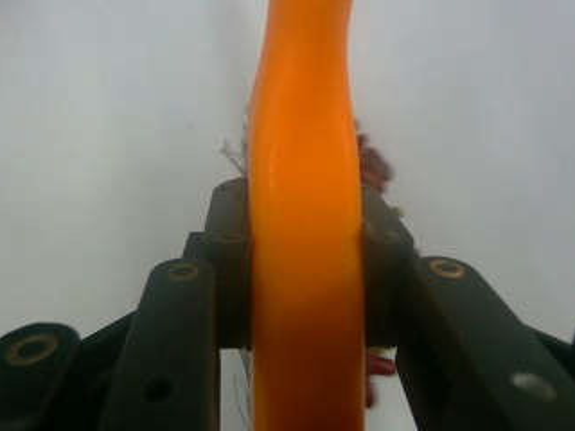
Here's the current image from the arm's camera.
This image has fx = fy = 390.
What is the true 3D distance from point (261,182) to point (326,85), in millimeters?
25

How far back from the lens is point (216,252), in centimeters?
7.9

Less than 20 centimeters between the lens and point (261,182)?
yes

